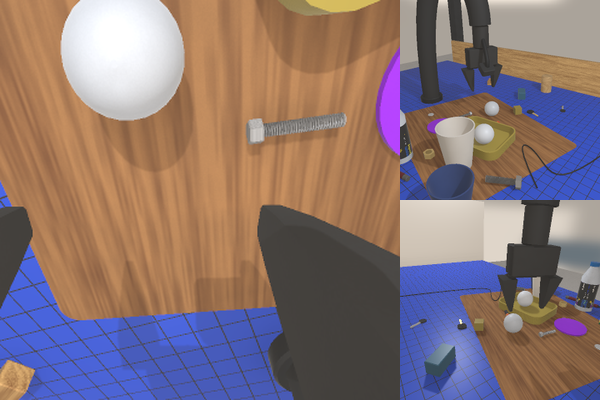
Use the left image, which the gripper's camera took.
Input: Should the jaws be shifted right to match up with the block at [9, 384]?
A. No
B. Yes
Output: A.
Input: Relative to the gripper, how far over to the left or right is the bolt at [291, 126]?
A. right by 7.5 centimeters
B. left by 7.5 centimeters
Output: A.
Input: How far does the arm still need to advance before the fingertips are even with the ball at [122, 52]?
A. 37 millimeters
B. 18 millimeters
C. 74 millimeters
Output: A.
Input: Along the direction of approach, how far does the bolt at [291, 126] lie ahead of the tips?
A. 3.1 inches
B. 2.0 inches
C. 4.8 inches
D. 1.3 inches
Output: A.
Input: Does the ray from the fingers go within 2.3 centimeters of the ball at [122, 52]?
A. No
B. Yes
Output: A.
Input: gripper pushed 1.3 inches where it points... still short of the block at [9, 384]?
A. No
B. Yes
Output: B.
